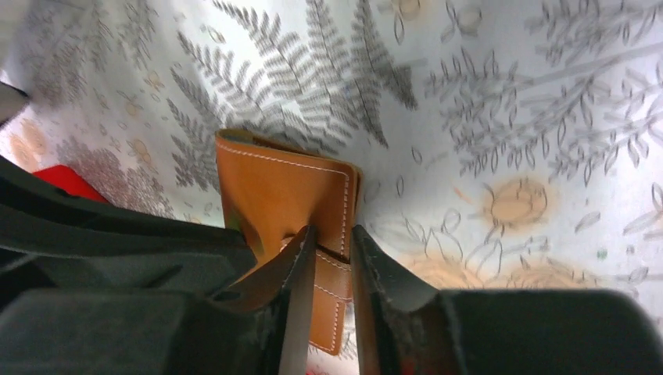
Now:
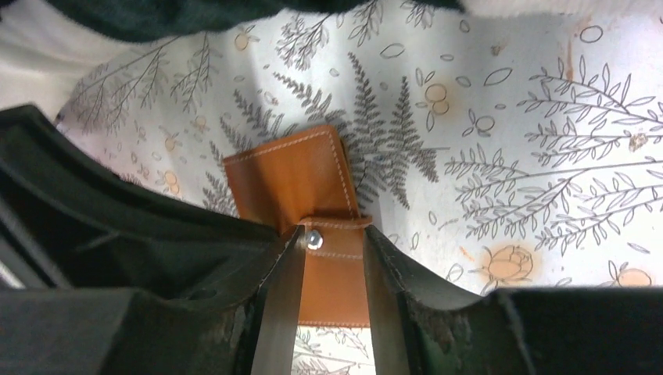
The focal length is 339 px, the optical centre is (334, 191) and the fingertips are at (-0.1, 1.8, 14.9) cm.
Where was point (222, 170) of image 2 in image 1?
[185, 131]
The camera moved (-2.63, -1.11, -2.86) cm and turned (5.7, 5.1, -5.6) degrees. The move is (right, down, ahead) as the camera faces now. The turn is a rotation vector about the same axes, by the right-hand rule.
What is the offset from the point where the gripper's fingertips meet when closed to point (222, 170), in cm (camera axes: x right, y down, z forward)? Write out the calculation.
Match in image 1: (185, 131)
Lens distortion: small
With the camera's turn undone = (185, 131) rotated by (-5.7, -5.1, 5.6) degrees = (155, 147)
Disparity in x = 155 - 222 = -67 px
Pixels from centre = 155 - 334 = -179 px
Depth = (focal length * move right - pixels from centre * move ahead) / disparity = (339 * (-2.63) - (-179) * (-2.86)) / (-67) = (-891.57 - 511.94) / (-67) = -1403.51 / (-67) = 20.9 cm
Right of the camera = (x - centre x) * depth / focal length = (222 - 334) * 20.9 / 339 = -6.9 cm
Down from the camera = (y - centre y) * depth / focal length = (170 - 191) * 20.9 / 339 = -1.3 cm
Offset = (right, down, depth) - fingertips = (-6.9, -1.3, 20.9) - (-0.1, 1.8, 14.9) = (-6.8, -3.1, 6.0) cm
Between the fingers? no
